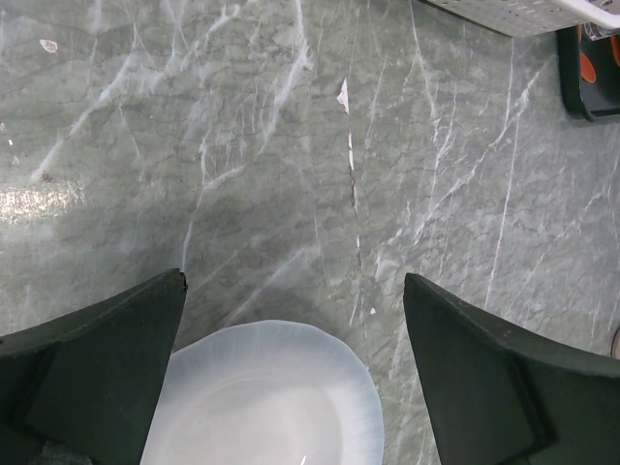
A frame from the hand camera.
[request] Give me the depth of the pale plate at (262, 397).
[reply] It's roughly 24.4 centimetres from the lens.
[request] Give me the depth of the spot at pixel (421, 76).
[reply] It's roughly 31.3 centimetres from the lens.
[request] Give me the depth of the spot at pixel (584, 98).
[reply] It's roughly 41.8 centimetres from the lens.
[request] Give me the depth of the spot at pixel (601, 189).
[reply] It's roughly 48.1 centimetres from the lens.
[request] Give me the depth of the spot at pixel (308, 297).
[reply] It's roughly 26.3 centimetres from the lens.
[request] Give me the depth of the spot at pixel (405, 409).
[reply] It's roughly 31.4 centimetres from the lens.
